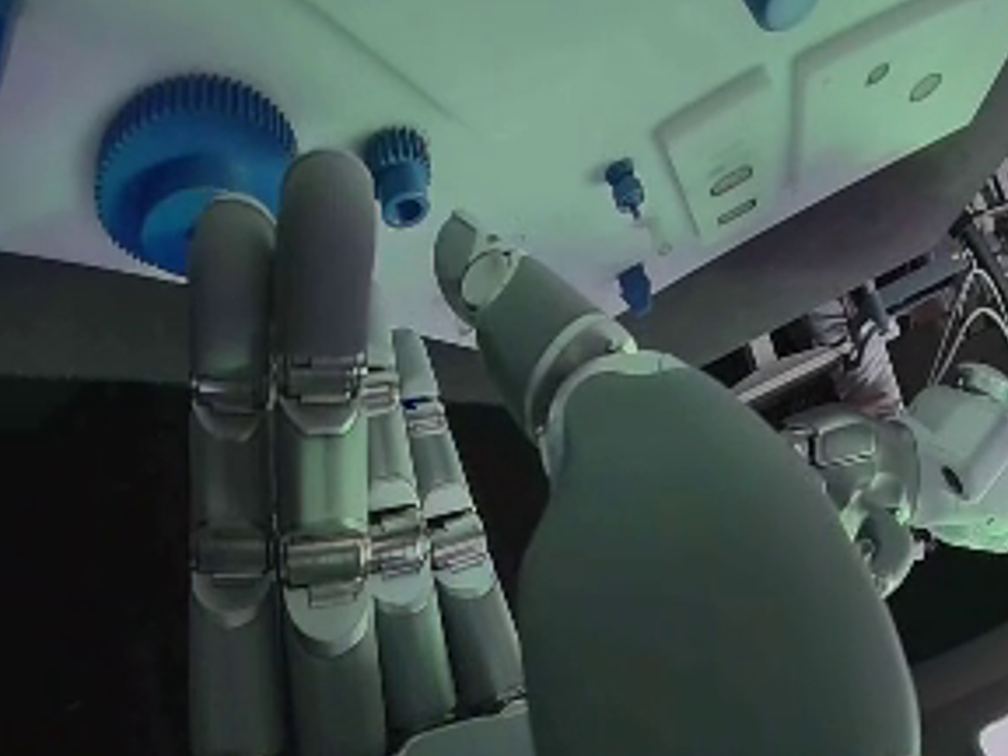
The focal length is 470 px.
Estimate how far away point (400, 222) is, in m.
0.14
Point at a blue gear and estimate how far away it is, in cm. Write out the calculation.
Pixel: (400, 159)
Edges: (397, 127), (397, 225)
Apparent span = 225 - 127 = 98 px
Real span ≈ 2.7 cm
Distance = focal length · real span / apparent span = 470 · 2.7 / 98 = 12.9 cm
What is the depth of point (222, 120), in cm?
9.4
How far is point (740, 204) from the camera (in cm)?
24.7
